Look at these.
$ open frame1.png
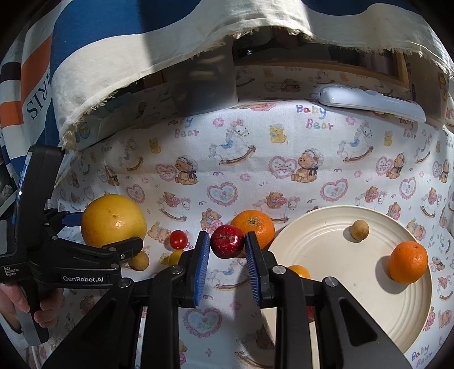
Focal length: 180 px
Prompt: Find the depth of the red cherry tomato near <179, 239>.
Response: 7.9 inches

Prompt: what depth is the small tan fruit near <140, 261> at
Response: 6.9 inches

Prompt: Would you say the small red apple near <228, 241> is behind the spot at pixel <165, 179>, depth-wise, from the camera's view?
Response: no

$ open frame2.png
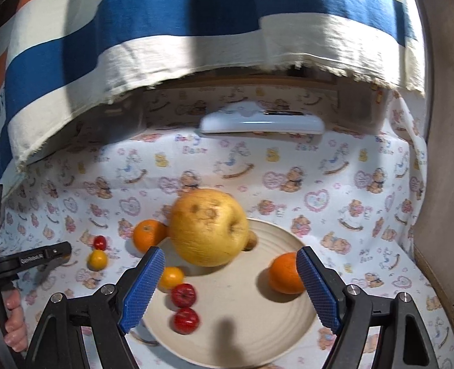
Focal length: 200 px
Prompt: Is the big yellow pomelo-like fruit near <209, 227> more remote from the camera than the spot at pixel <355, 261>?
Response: no

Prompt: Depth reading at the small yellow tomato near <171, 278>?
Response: 7.3 inches

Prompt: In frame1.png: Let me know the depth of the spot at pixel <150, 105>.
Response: 10.5 inches

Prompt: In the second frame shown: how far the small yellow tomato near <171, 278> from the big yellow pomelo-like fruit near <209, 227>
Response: 2.8 inches

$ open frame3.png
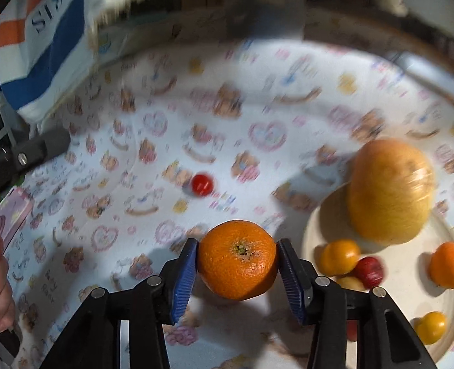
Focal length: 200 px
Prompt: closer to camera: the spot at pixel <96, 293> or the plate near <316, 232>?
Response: the spot at pixel <96, 293>

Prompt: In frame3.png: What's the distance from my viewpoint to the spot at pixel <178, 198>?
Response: 8.1 inches

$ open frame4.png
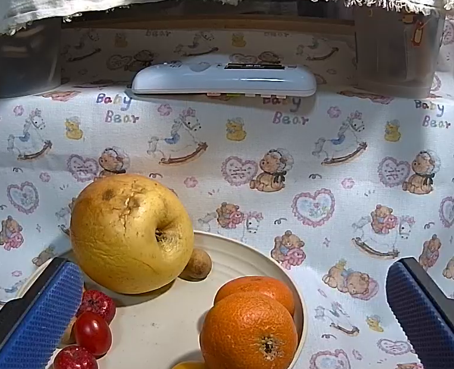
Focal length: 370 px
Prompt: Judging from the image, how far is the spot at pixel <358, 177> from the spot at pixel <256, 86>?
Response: 4.6 inches

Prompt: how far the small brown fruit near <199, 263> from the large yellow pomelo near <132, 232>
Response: 2.9 inches

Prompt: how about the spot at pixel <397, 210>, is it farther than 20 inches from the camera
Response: no

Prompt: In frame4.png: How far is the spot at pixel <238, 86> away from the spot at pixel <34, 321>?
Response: 8.5 inches

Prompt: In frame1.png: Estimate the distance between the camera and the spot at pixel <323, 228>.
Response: 6.9 inches

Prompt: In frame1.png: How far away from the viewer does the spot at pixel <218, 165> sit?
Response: 7.1 inches

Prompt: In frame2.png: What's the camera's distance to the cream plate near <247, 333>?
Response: 5.8 inches

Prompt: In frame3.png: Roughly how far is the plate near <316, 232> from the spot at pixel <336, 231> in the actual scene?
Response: 1.0 inches

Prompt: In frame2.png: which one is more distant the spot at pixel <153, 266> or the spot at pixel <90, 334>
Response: the spot at pixel <90, 334>

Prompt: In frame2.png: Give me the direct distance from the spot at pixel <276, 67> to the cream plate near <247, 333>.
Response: 9.6 inches

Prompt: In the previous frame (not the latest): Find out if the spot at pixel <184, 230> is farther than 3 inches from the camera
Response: yes

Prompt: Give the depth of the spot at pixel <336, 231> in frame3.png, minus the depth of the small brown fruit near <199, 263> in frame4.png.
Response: -5.3 inches

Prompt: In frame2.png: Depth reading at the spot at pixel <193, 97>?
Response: 12.3 inches

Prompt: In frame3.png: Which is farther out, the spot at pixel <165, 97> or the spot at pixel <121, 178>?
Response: the spot at pixel <121, 178>

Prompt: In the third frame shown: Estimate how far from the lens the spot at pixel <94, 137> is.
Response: 10.4 inches

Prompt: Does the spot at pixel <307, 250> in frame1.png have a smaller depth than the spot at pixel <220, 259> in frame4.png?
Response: yes

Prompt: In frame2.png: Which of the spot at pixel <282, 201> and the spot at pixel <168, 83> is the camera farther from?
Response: the spot at pixel <168, 83>

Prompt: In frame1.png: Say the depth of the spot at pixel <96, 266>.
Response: 4.0 inches

